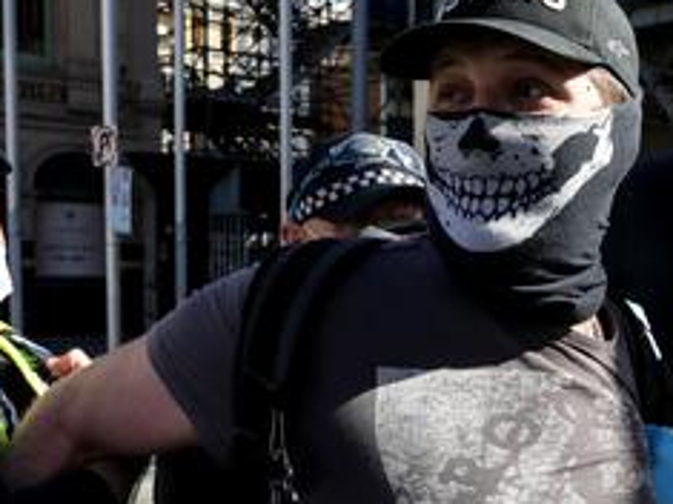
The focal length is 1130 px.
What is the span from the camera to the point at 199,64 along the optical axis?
28.5 metres

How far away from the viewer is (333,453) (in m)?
1.28

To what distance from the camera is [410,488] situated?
1264mm

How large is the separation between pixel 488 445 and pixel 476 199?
11.6 inches

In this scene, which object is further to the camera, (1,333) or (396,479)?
(1,333)

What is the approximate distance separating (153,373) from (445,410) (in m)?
0.36

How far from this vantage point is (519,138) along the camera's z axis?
4.48 feet

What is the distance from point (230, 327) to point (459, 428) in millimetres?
293

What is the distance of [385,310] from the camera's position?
4.29 feet

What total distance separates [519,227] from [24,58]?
21005mm

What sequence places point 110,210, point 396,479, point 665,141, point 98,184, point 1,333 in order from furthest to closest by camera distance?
point 665,141
point 98,184
point 110,210
point 1,333
point 396,479

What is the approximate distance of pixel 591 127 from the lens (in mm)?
1392

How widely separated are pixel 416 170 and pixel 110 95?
1313cm

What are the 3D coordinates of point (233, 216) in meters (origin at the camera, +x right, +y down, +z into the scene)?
(-1.90, -0.66, 21.64)

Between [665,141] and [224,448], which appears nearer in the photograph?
[224,448]

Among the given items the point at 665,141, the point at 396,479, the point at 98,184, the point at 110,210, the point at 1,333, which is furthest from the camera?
the point at 665,141

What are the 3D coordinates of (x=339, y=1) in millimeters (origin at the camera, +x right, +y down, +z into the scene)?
(121, -6088, 28063)

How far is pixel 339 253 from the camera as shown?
4.49 feet

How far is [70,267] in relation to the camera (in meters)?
21.2

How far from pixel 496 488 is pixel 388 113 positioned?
21514 millimetres

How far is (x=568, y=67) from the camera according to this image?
137 cm

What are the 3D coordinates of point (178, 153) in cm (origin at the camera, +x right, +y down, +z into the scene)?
(-237, -149, 1767)
